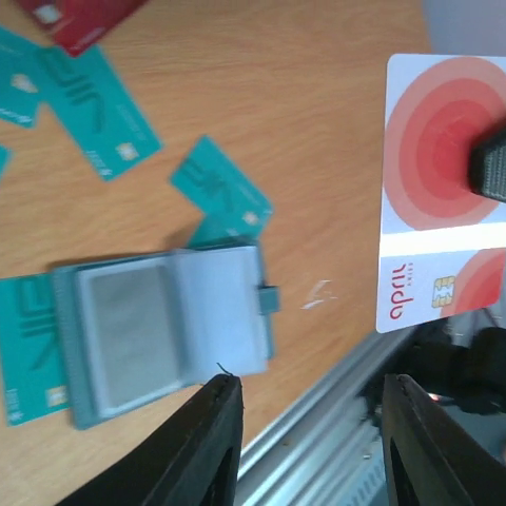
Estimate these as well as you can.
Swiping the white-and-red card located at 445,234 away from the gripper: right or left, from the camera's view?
Right.
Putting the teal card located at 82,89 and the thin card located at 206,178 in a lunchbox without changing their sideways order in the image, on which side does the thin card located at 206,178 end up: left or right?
Right.
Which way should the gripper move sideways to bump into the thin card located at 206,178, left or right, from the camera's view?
Left.
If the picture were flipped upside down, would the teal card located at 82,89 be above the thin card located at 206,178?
No.
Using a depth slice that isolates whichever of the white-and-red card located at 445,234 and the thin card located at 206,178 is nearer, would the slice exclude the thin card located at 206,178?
Yes.
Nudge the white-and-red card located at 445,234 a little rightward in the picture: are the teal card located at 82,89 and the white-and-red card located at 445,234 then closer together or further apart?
Further apart.
